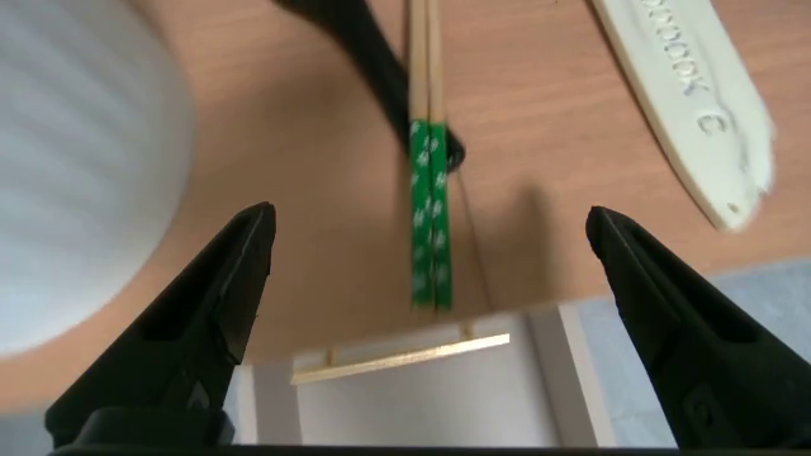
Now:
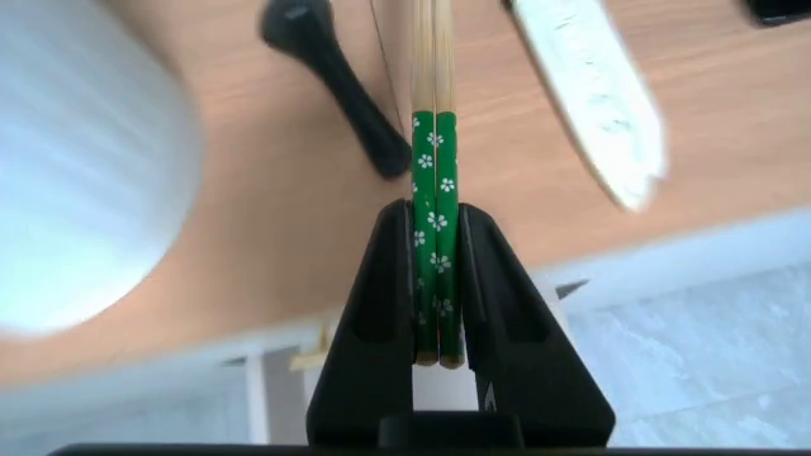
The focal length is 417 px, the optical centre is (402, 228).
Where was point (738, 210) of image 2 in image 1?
out of view
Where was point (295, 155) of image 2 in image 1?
[312, 141]
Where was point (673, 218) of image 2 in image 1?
[782, 243]
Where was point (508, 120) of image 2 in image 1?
[577, 111]
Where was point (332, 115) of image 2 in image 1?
[358, 94]
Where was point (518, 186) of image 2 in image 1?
[591, 194]
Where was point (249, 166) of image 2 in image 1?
[253, 153]
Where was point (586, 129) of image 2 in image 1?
[676, 128]
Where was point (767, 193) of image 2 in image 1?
out of view
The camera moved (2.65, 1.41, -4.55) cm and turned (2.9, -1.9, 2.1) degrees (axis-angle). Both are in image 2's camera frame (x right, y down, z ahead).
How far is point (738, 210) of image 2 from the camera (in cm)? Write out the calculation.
Match in image 1: out of view, so can't triangulate
Depth by eye: about 21.2 cm
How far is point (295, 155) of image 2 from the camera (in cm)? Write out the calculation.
Match in image 1: (312, 141)
Lens distortion: small
With the camera's turn undone = (312, 141) rotated by (-2.9, 1.9, -2.1) degrees = (324, 166)
Parallax in x = 324 - 295 = 29 px
Pixels from centre = 324 - 402 = -78 px
Depth = (focal length * move right - pixels from centre * move ahead) / parallax = (417 * 2.65 - (-78) * (-4.55)) / 29 = (1105.05 - 354.9) / 29 = 750.15 / 29 = 25.9 cm
